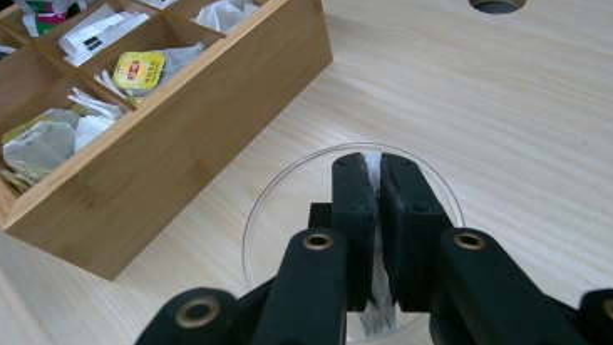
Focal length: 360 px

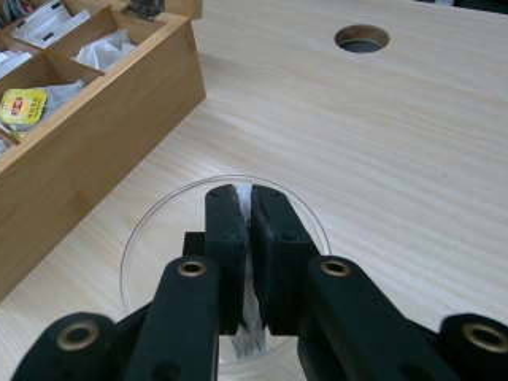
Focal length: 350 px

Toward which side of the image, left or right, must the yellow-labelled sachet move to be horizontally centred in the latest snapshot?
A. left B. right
B
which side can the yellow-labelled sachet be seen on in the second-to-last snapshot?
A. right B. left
B
